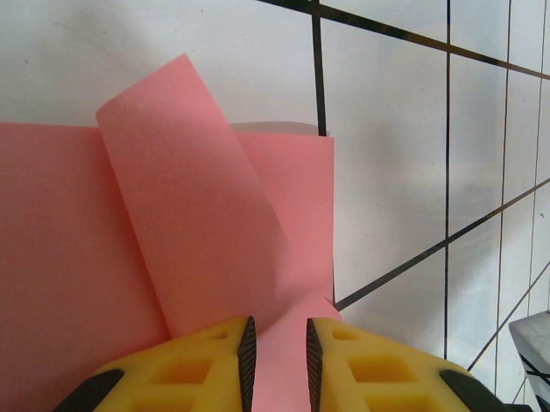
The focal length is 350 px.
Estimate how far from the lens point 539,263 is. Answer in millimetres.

360 millimetres

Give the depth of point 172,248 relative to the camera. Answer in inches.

3.0 inches

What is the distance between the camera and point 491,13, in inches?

8.2 inches

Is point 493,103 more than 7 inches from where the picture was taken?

yes

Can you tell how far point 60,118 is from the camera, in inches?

2.5 inches

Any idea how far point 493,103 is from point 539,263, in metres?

0.231 metres

